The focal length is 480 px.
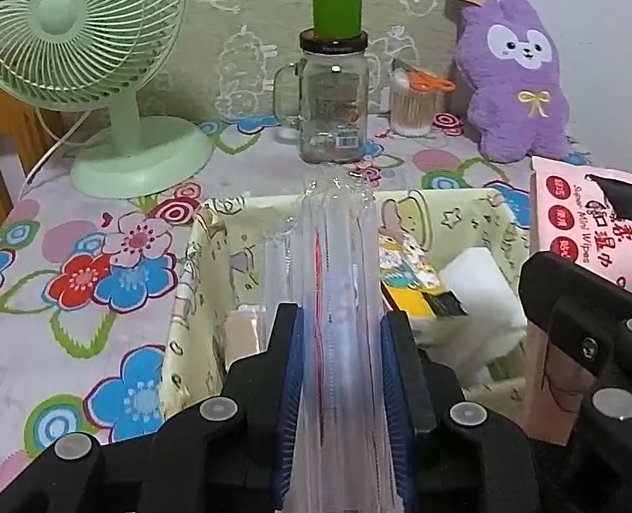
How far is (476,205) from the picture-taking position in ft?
0.978

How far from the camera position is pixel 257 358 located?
10.2cm

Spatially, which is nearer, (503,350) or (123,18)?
(503,350)

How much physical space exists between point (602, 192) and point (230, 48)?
21.17 inches

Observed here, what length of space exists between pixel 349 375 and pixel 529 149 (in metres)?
0.495

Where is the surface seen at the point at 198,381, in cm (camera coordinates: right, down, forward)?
(-5.5, 6.0, 21.6)

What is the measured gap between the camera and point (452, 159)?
1.722 feet

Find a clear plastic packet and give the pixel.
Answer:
(339, 354)

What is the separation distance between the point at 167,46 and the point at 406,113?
30.1cm

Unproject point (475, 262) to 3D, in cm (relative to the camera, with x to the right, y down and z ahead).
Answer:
(9.7, 0.5, 28.1)

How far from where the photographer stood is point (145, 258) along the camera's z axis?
400mm

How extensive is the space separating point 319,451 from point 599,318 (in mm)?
72

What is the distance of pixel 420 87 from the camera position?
1.641 feet

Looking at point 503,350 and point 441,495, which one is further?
point 503,350

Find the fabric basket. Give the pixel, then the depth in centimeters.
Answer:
[194, 276], 24.4 centimeters

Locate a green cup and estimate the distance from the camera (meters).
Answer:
[337,11], 0.421 meters

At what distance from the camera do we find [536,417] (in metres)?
0.120

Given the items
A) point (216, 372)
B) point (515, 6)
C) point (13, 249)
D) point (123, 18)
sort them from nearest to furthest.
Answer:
point (216, 372)
point (123, 18)
point (13, 249)
point (515, 6)

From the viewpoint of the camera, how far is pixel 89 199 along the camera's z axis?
18.45 inches

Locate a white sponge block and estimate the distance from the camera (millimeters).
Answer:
[476,288], 267 millimeters

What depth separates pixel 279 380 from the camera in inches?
3.63

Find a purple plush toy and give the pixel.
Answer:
[519, 79]
